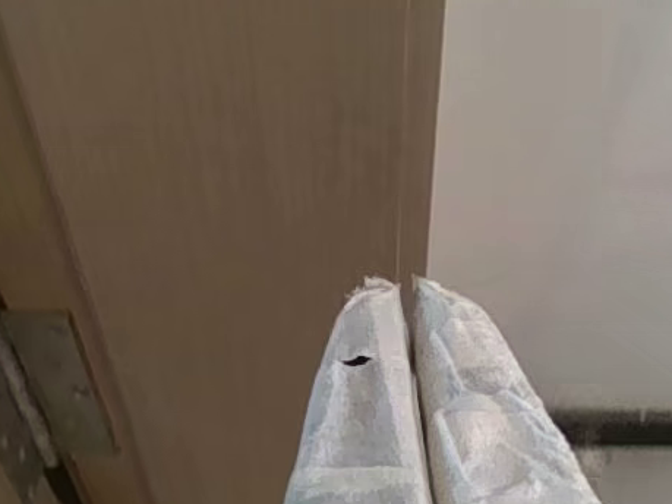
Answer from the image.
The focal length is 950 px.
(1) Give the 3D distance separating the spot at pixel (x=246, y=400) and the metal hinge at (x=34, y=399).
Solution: Best guess: 14.5 centimeters.
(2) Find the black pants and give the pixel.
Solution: I can't spot any black pants.
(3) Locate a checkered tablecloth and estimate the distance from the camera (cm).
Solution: I can't answer that: there isn't a checkered tablecloth in the photo.
